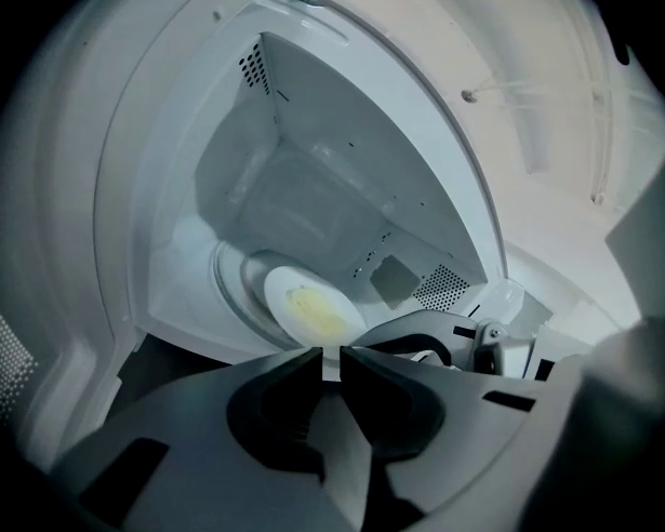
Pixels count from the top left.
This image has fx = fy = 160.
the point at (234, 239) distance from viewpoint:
230 mm
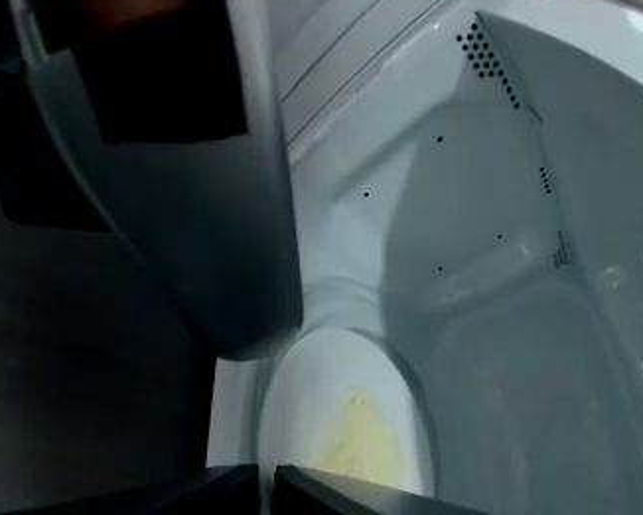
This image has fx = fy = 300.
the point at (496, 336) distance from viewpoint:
296 mm
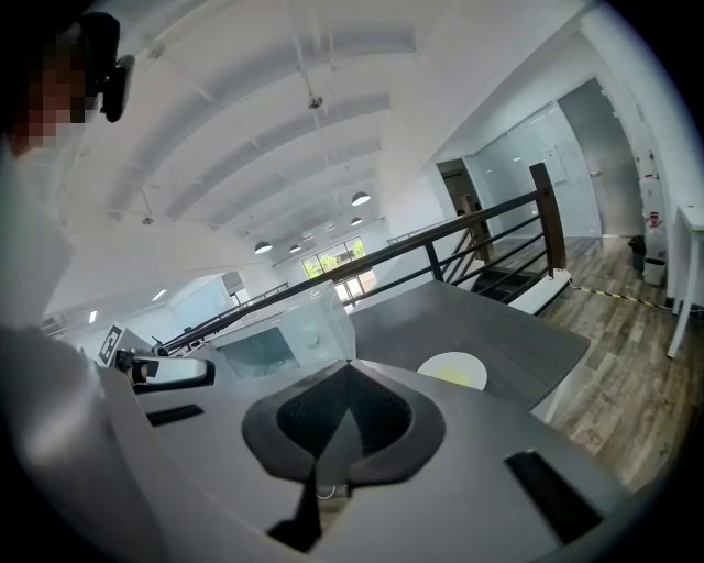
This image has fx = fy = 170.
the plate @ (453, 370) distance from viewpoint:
321 mm
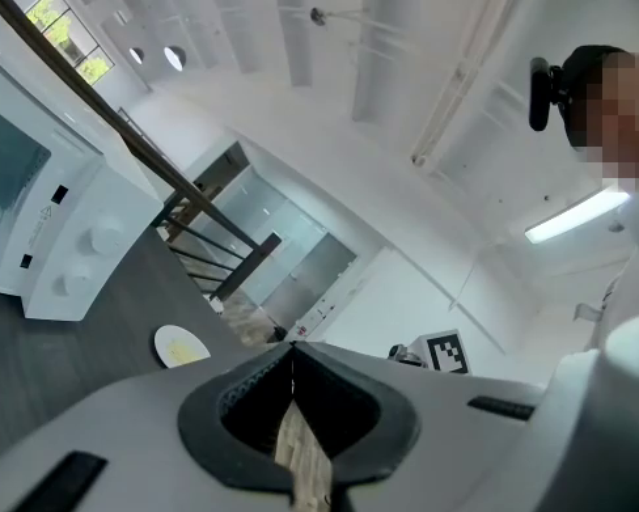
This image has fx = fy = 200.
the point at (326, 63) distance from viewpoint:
2427 mm
